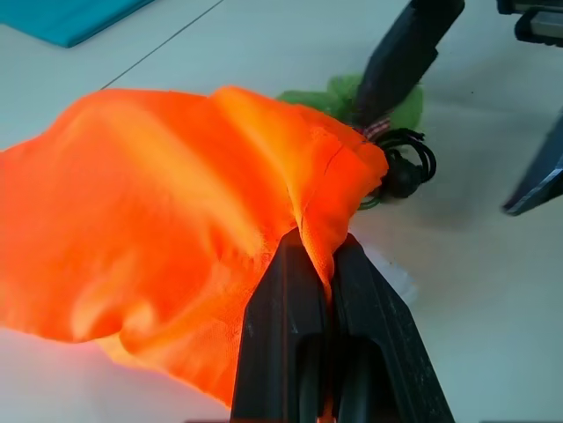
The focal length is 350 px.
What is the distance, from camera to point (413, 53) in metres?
0.145

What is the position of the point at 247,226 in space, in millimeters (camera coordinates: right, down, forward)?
(-10, 4, 108)

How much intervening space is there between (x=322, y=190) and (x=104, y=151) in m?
0.118

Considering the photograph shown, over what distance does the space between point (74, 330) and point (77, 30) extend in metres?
0.306

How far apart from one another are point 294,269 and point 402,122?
0.399 feet

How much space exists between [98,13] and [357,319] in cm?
39.7

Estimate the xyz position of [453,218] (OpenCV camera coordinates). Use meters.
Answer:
(0.073, 0.001, 0.147)

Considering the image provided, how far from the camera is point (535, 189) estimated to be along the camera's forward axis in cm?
9.7

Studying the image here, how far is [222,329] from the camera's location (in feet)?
0.354

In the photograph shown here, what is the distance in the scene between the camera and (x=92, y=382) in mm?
125

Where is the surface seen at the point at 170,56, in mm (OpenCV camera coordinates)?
(-88, -125, 274)

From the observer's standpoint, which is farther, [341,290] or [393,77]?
[393,77]

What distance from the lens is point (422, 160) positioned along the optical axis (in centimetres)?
15.7

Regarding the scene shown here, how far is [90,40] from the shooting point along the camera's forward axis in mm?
315

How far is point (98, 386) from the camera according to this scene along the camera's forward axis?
0.405ft

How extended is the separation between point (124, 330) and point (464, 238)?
0.134 meters

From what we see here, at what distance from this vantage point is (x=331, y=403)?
0.067m

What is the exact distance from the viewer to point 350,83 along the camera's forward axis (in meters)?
0.184

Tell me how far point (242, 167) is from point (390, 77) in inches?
3.12

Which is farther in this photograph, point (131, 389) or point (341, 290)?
point (131, 389)

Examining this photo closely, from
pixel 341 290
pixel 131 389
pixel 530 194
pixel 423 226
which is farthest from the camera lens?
pixel 423 226

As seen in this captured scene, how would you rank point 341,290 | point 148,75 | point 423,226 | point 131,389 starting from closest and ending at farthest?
point 341,290 → point 131,389 → point 423,226 → point 148,75

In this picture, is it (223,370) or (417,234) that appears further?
(417,234)
